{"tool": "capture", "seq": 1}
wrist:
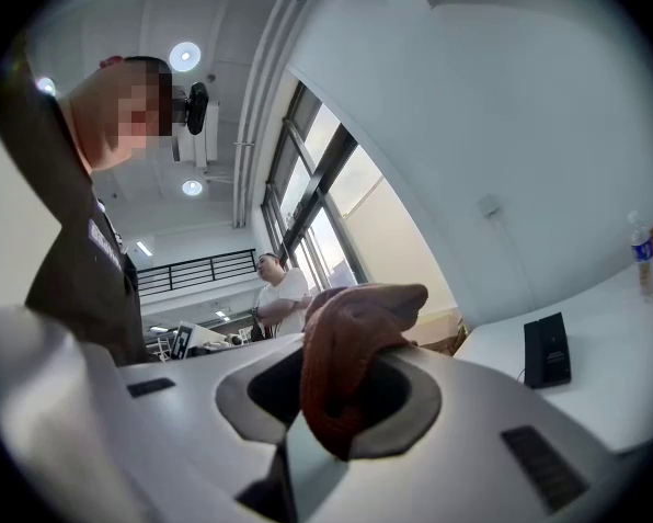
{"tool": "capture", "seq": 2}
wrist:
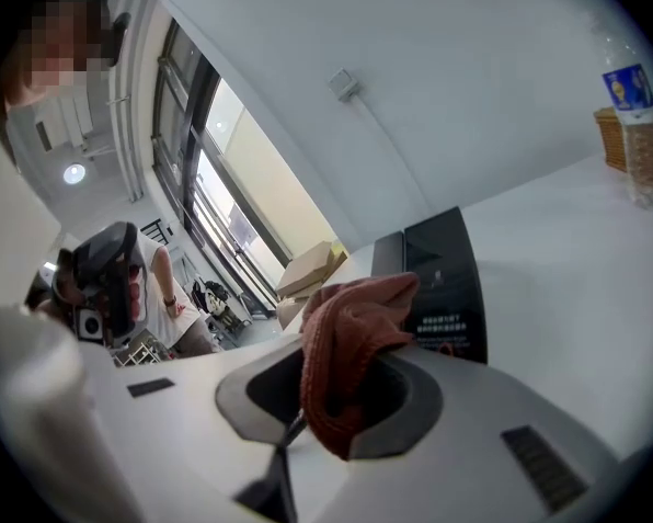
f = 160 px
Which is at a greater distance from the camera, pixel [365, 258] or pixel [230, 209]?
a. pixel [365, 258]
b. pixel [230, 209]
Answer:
b
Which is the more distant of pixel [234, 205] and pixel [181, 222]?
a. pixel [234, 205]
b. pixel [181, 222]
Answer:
b
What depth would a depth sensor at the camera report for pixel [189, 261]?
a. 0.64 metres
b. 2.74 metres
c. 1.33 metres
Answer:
b
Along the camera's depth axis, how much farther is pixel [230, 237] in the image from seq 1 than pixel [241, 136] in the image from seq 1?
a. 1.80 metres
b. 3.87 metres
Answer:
a
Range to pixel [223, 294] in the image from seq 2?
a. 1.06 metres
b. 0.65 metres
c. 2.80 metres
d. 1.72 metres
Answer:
c
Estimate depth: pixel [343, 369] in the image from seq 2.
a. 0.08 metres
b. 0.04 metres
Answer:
a
